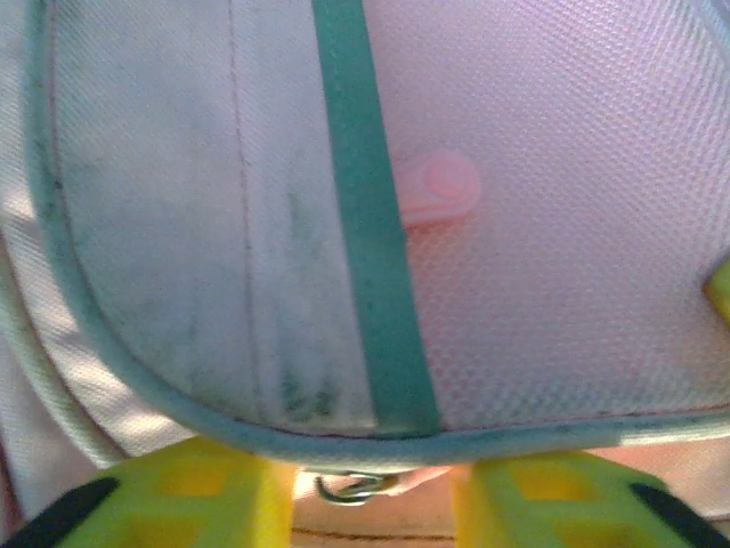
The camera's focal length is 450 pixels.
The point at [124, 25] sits 84 millimetres from the camera.
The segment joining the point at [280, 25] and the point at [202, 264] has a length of 47 millimetres.
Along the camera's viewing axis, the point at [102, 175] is 76 millimetres out.
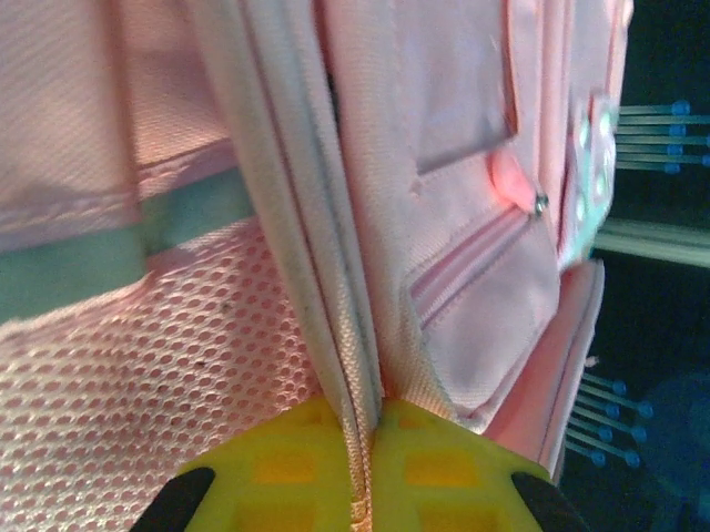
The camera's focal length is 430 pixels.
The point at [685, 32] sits 427 millimetres from the camera.
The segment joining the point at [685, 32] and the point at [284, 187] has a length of 539 millimetres.
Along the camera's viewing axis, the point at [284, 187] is 70 millimetres out.
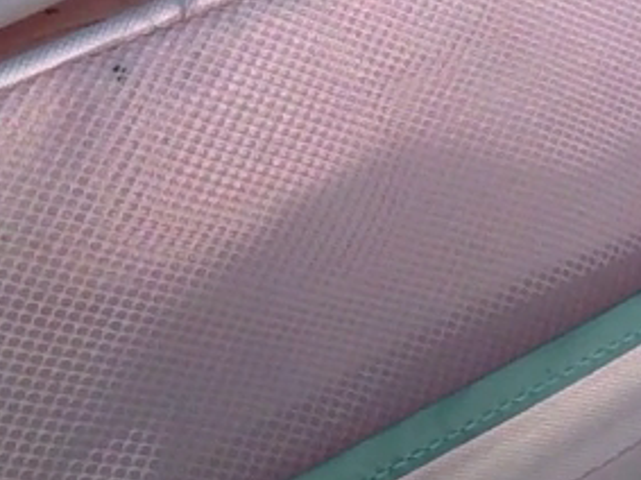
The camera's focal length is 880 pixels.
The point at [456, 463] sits 149 millimetres from the camera.
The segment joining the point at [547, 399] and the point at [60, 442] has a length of 85 millimetres.
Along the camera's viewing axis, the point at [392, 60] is 183 millimetres out.
